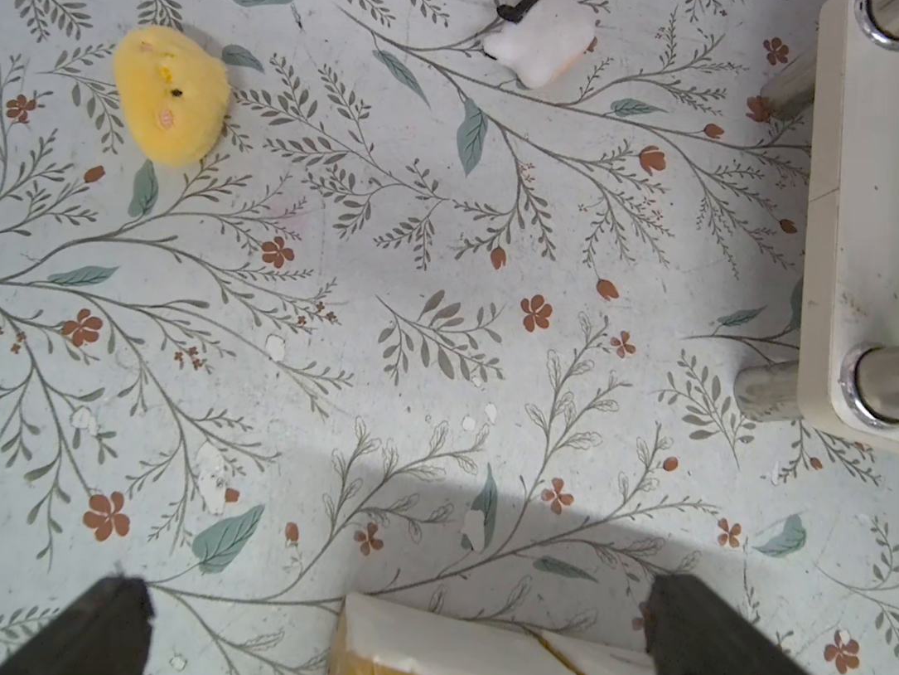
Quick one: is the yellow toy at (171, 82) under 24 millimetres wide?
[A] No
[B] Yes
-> [A] No
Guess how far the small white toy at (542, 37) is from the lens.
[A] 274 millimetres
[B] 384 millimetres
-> [A] 274 millimetres
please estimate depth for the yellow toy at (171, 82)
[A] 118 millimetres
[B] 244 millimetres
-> [B] 244 millimetres
